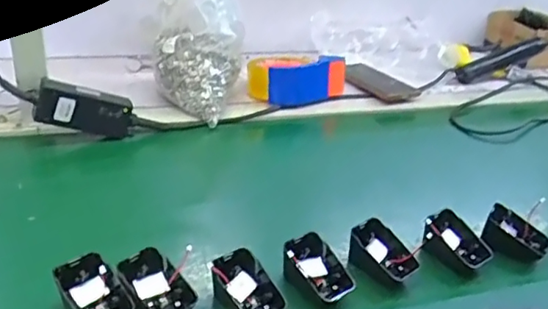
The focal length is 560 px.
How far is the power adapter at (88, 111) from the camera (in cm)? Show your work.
Opposite edges: (37, 98), (131, 121)
Real size: about 12.2 cm
Apparent size = sqrt((131 - 37)^2 + (121 - 98)^2) = 97 px
Distance from the camera = focal length * real size / apparent size = 560 * 12.2 / 97 = 70.4 cm
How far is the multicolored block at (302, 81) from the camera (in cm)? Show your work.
Opposite edges: (247, 82), (344, 80)
Real size: about 15.5 cm
Apparent size = sqrt((344 - 247)^2 + (82 - 80)^2) = 97 px
Distance from the camera = focal length * real size / apparent size = 560 * 15.5 / 97 = 89.5 cm
